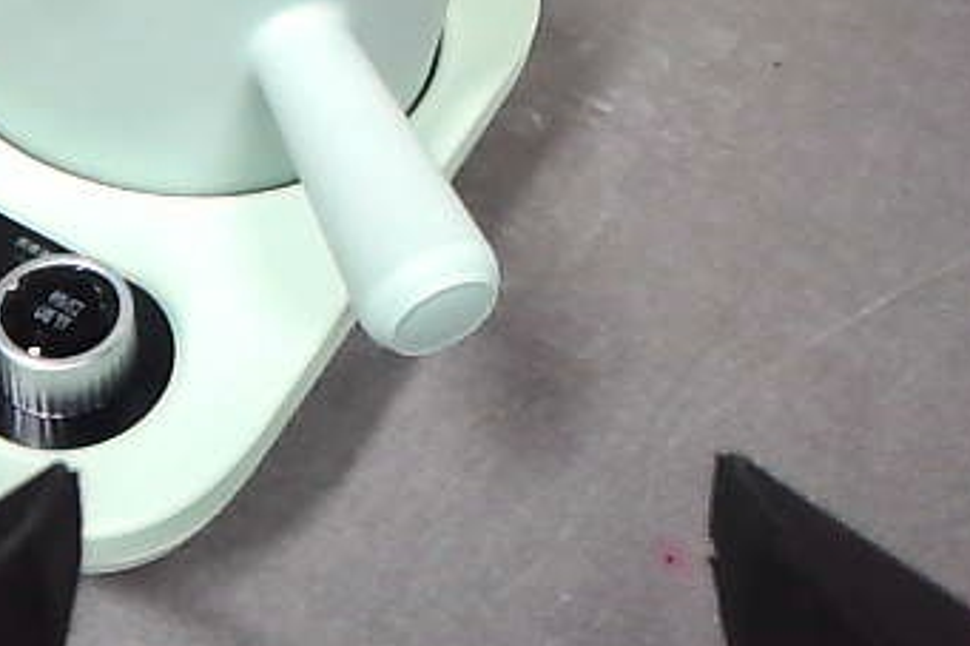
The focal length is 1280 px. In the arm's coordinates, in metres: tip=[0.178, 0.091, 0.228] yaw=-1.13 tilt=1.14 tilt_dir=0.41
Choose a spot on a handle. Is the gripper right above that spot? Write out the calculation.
Handle: at (419, 268)
Where the gripper would land: below the image
Error right in the image ≈ 0.010 m
Error up in the image ≈ 0.104 m
Image right, in the arm's axes = (cos(yaw), sin(yaw)) = (cos(-1.13), sin(-1.13)) = (0.427, -0.904)
Image up, in the arm's axes = (-sin(yaw), cos(yaw)) = (0.904, 0.427)
Move = error right × image right + error up × image up = 0.010 × (0.427, -0.904) + 0.104 × (0.904, 0.427) = (0.098, 0.035) m
Target = tip + move = (0.178, 0.091) + (0.098, 0.035) = (0.276, 0.126) m
Distance to move = √(0.098² + 0.035²) = 0.104 m
Lined up (within 0.02 m)? 0.104 ≥ 0.02, so no
